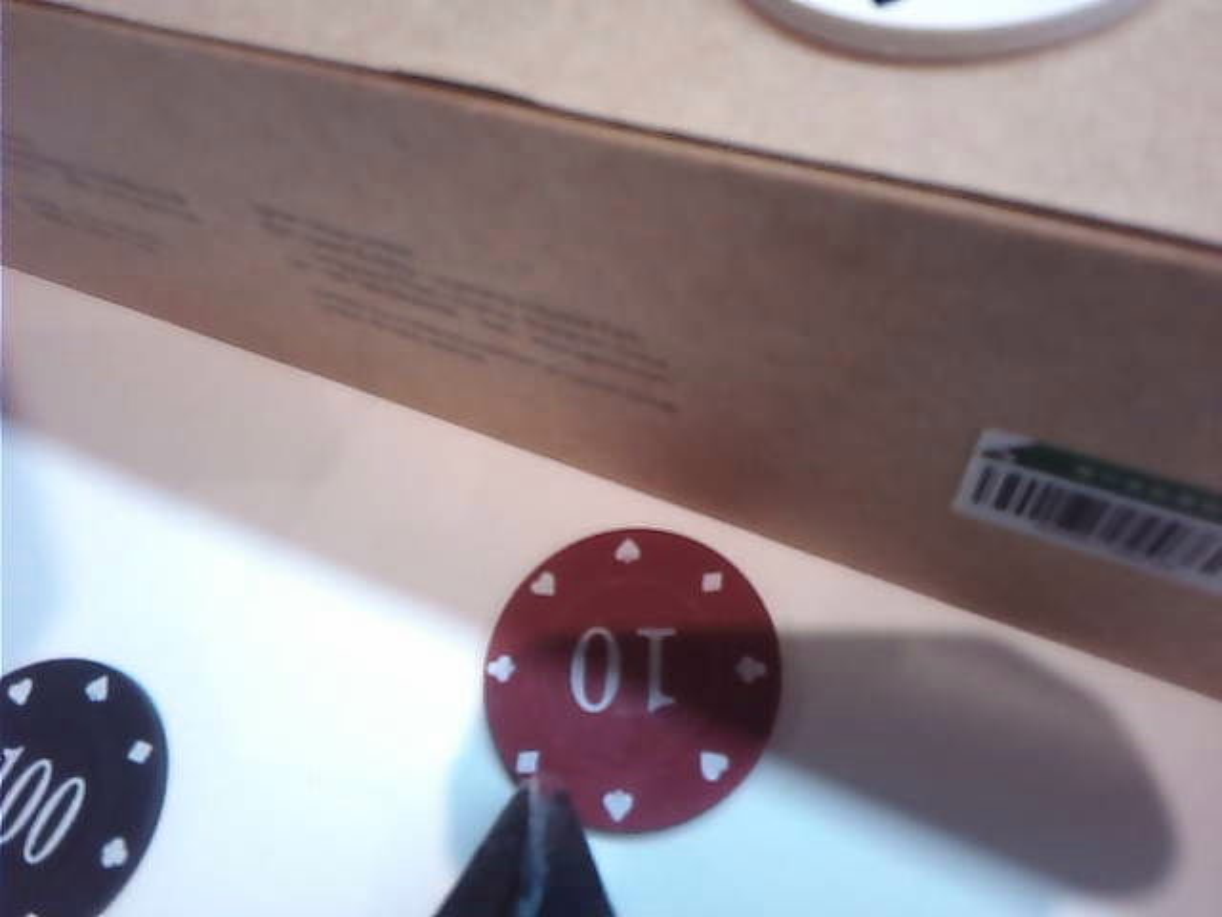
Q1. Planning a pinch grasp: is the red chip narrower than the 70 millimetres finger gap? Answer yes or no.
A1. yes

